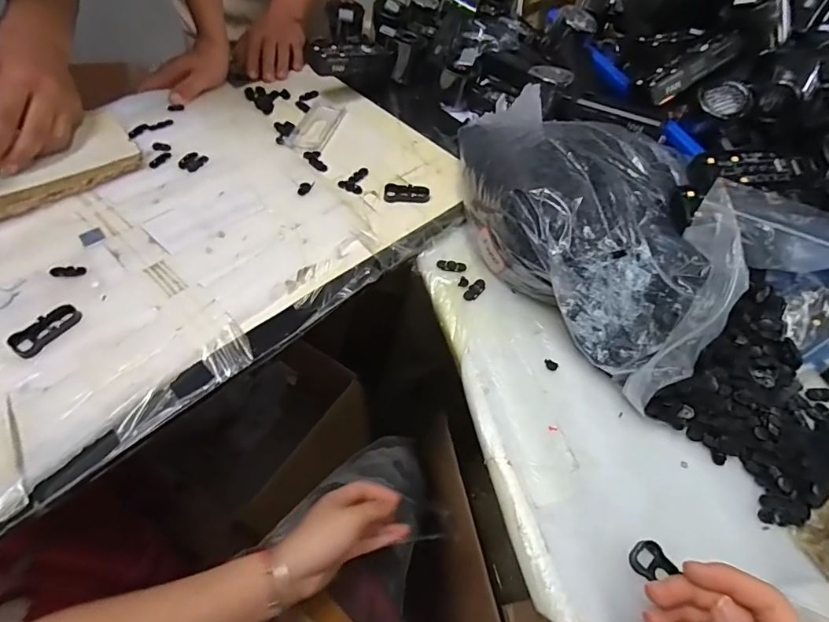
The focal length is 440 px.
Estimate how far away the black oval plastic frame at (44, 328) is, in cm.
35.7
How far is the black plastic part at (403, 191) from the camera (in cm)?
49.6
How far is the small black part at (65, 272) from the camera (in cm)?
39.5
